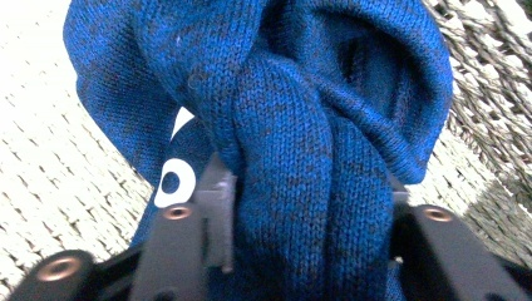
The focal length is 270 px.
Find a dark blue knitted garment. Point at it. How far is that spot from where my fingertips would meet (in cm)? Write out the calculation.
Where the fingertips would meet: at (289, 168), depth ≈ 11.4 cm
Dark blue knitted garment: at (311, 79), depth ≈ 8.2 cm
Ahead = object depth - fingertip depth = 8.2 - 11.4 = -3.2 cm
Right of the fingertips ≈ 0.4 cm
Down from the fingertips ≈ -2.9 cm
Straight-line distance = √(ahead² + right² + down²) = √((-3.2)² + 0.4² + (-2.9)²) = 4.3 cm
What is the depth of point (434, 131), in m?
0.091
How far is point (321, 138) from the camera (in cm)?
7.2
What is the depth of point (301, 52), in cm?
8.3
